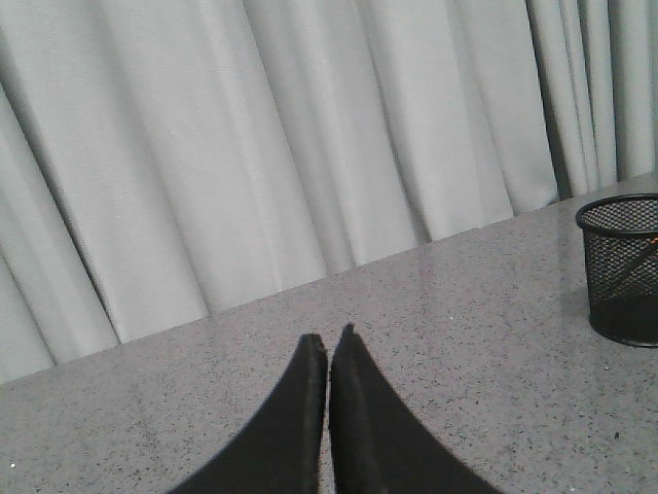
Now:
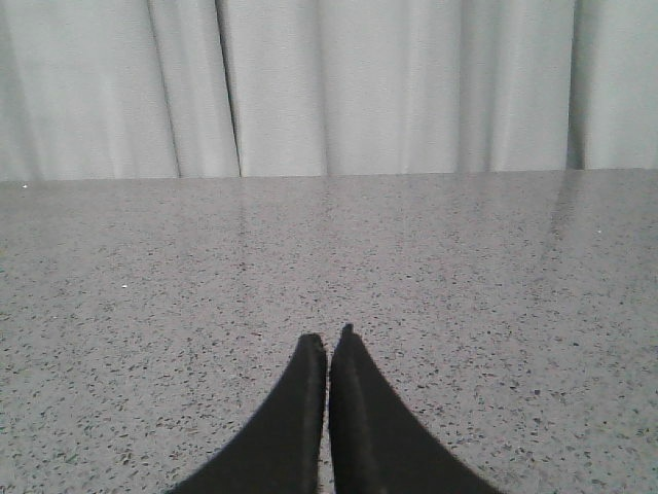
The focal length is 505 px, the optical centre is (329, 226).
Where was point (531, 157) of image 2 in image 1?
[386, 245]
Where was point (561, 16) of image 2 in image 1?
[374, 126]
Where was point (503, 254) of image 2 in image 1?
hidden
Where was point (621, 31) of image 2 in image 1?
[425, 126]
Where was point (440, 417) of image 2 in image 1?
out of view
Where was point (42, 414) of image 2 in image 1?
out of view
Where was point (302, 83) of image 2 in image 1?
[160, 239]
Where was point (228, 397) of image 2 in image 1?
out of view
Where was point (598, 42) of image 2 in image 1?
[410, 138]
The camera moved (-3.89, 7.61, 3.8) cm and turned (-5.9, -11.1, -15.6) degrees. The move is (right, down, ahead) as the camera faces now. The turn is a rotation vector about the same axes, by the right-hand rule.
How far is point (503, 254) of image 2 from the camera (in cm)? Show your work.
Match in image 1: hidden, so can't triangulate
Depth ≈ 39.6 cm
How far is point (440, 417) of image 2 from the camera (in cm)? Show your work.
Match in image 1: out of view, so can't triangulate
Depth ≈ 23.3 cm
